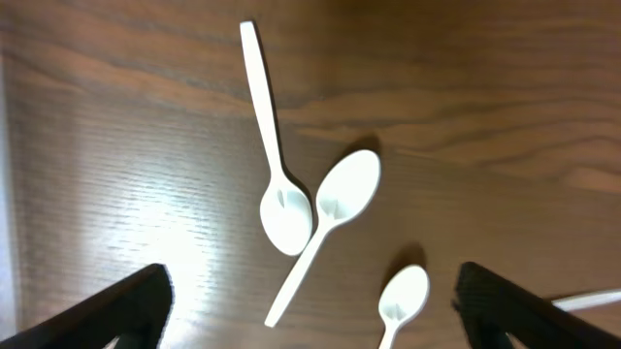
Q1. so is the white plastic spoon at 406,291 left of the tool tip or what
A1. Nope.

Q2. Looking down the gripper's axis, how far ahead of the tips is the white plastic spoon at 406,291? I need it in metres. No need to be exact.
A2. 0.12

